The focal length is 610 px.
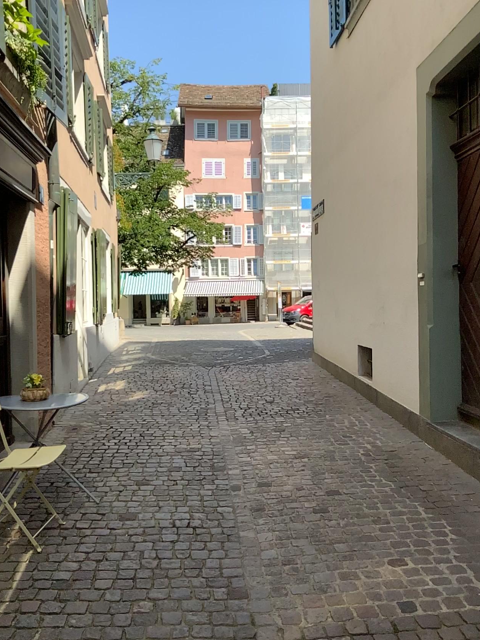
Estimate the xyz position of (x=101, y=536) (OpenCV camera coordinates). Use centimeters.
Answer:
(-76, 119, 335)

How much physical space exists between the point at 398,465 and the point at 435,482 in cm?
39

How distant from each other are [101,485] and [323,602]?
1949 millimetres

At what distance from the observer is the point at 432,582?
9.28ft

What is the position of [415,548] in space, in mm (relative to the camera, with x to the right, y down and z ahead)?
(908, 1182, 3174)

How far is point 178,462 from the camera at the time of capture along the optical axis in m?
4.70

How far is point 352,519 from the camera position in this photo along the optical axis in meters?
3.56

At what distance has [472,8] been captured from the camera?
410 centimetres

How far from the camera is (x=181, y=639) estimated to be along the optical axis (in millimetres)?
2451

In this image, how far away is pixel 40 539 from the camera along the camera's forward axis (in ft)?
10.8

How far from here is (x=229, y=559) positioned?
3.12 m

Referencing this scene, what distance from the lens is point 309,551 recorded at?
3.19 metres

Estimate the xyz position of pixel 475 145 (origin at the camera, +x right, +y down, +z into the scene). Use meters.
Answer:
(1.82, -1.35, 4.71)

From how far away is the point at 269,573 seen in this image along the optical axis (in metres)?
2.96
